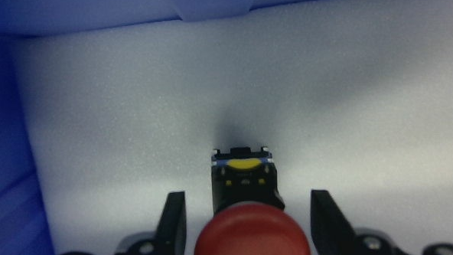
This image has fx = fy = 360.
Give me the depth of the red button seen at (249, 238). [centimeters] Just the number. 11.4
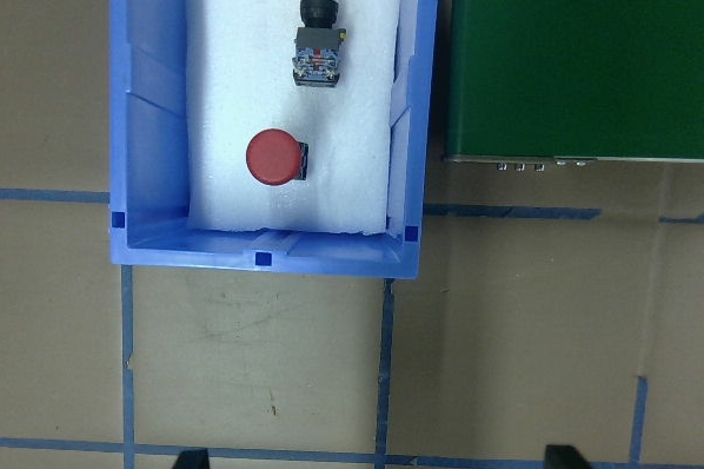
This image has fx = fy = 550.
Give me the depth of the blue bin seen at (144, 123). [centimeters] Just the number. 37.0
